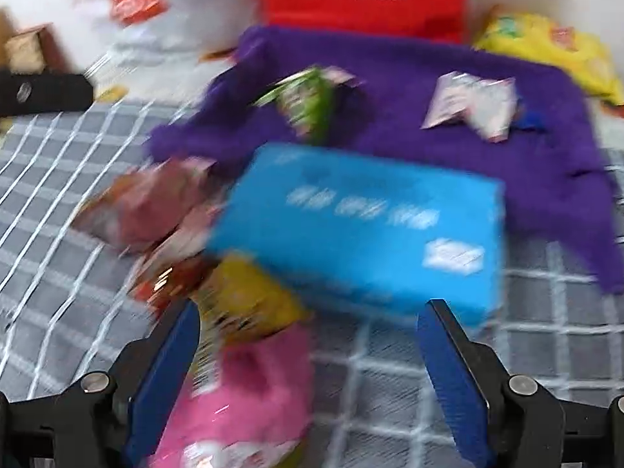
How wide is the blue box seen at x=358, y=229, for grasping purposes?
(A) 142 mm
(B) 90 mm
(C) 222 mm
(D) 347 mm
(B) 90 mm
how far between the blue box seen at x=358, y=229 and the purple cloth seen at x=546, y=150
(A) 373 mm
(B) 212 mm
(B) 212 mm
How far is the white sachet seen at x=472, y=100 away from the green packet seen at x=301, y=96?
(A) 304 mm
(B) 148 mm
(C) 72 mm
(B) 148 mm
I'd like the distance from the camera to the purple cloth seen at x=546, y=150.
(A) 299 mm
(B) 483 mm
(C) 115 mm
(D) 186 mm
(A) 299 mm
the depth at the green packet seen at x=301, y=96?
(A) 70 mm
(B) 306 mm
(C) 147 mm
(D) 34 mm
(B) 306 mm
